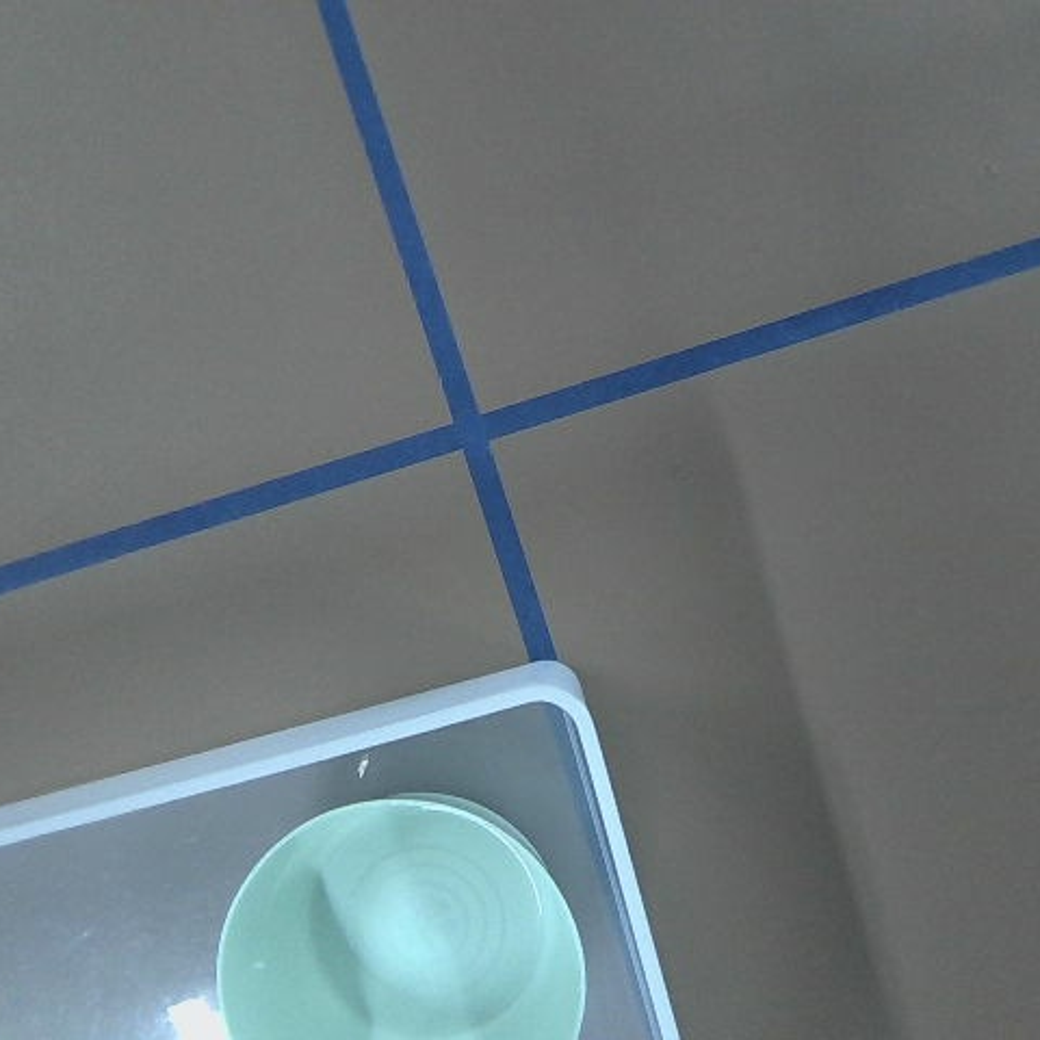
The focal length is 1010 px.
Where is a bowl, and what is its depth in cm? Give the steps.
Position in the image: (406, 934)
Opposite edges: (228, 916), (573, 916)
Size in pixels = 573 - 228 = 345 px
True size: about 12.2 cm
Depth = focal length * true size / size in pixels = 1010 * 12.2 / 345 = 35.7 cm
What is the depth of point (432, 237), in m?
0.362
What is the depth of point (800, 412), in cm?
36.3
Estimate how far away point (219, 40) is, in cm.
36.0
